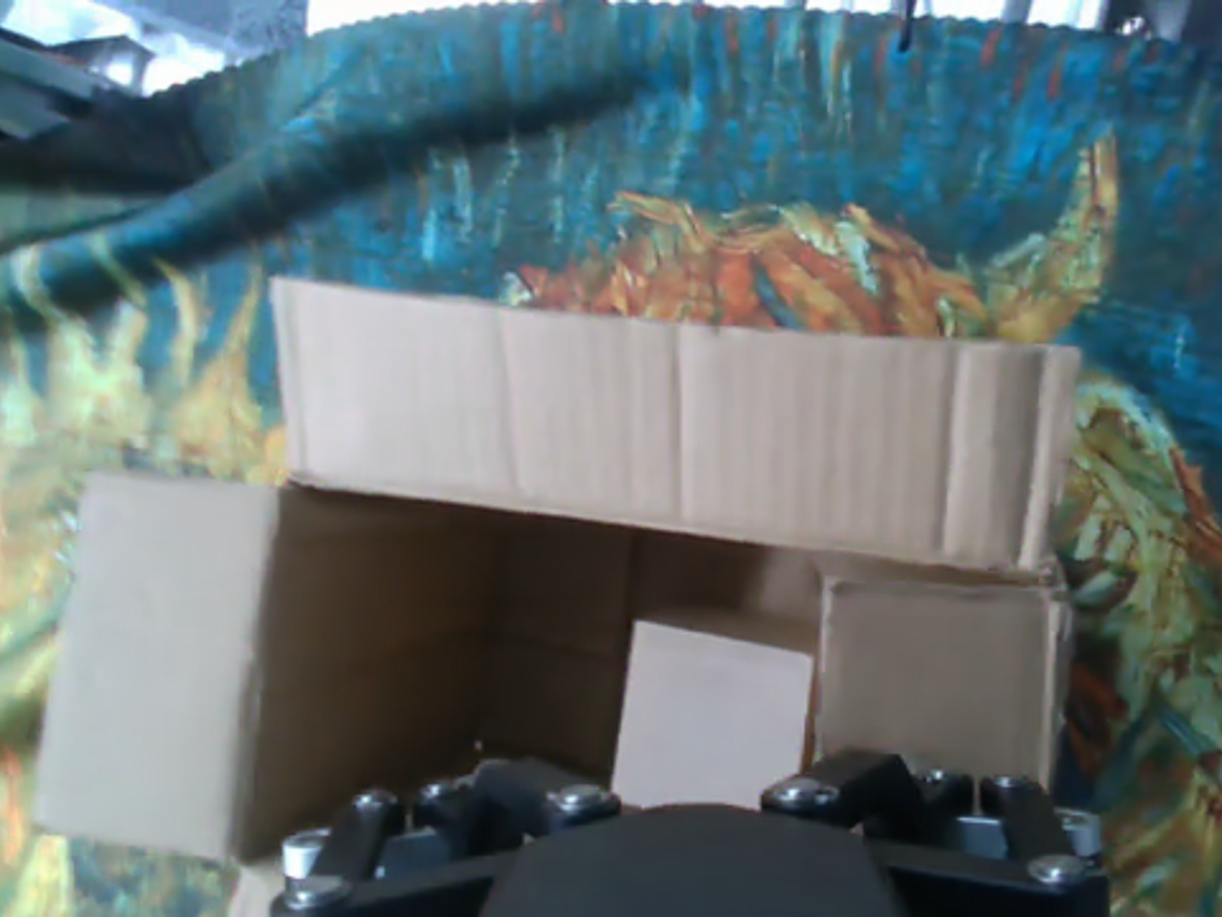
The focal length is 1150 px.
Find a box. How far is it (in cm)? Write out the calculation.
Position in the image: (767, 492)
Edge pixels: (80, 554), (1064, 640)
Apparent size = √((1064 − 80)² + (640 − 554)²) = 988 px
Real size ≈ 25.9 cm
Distance from the camera = focal length × real size / apparent size = 1150 × 25.9 / 988 = 30.1 cm
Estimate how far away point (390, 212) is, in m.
0.467
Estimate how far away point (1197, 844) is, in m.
0.382
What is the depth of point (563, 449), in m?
0.285
